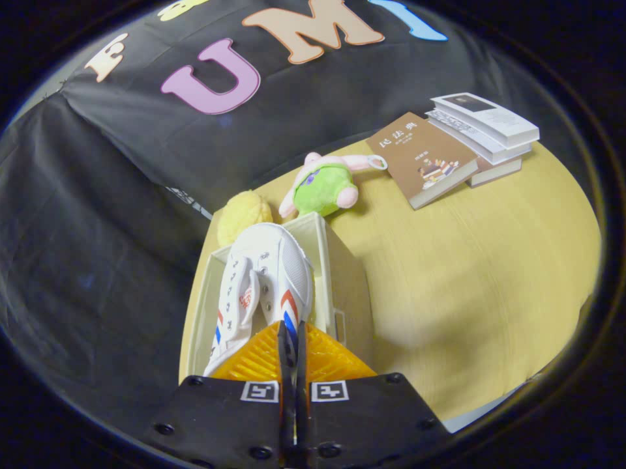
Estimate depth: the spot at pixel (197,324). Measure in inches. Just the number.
9.3

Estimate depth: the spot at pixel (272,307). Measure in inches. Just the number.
5.7

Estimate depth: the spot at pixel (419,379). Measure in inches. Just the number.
8.4

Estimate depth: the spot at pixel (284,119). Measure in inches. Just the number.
24.8

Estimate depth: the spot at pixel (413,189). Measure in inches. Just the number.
14.2

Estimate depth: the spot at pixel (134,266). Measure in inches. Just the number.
21.5

